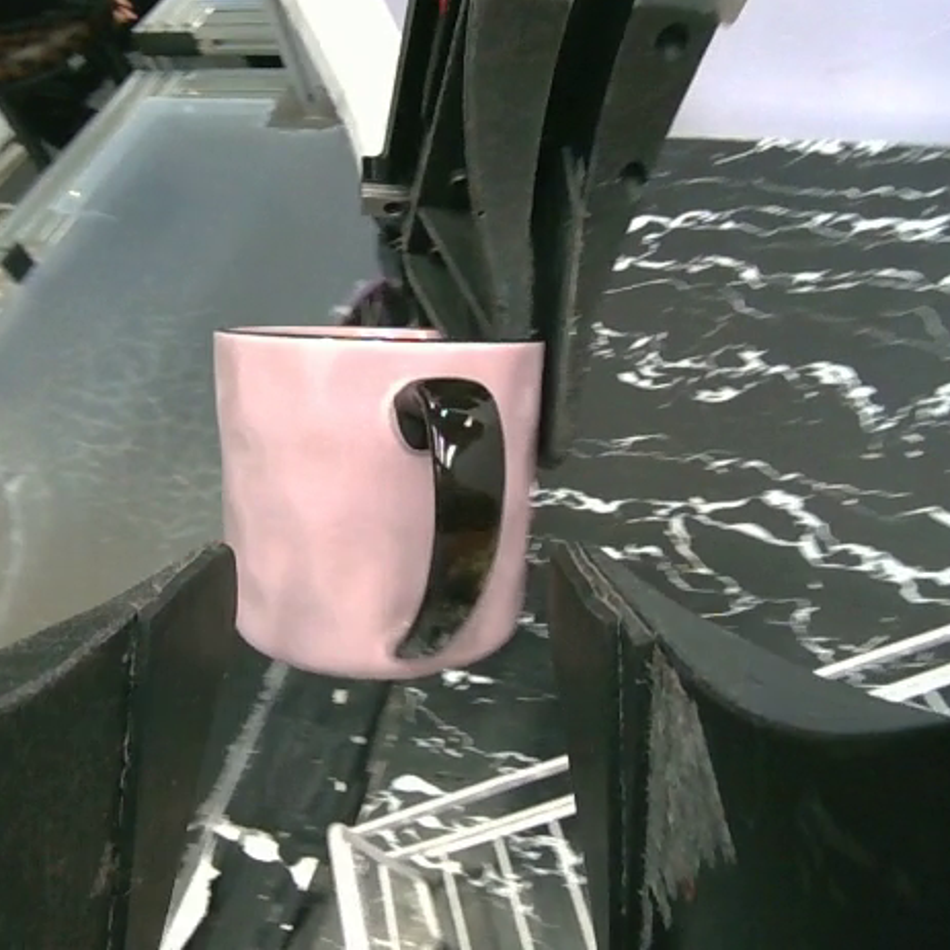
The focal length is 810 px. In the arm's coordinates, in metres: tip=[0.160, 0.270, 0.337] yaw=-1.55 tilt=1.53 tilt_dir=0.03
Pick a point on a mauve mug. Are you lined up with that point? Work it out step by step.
Mauve mug: at (378, 446)
Where the gripper would land if lowered vertically: (438, 674)
Gap right in the image ≈ -0.006 m
Gap up in the image ≈ 0.038 m
Image right, in the arm's axes = (cos(yaw), sin(yaw)) = (cos(-1.55), sin(-1.55)) = (0.021, -1.000)
Image up, in the arm's axes = (-sin(yaw), cos(yaw)) = (1.000, 0.021)
Move = gap right * image right + gap up * image up = -0.006 * (0.021, -1.000) + 0.038 * (1.000, 0.021) = (0.038, 0.007) m
Goal = tip + move = (0.160, 0.270) + (0.038, 0.007) = (0.198, 0.277) m
Distance to move = sqrt(0.038^2 + 0.007^2) = 0.039 m
Lined up (within 0.02 m)? 0.039 >= 0.02, so no
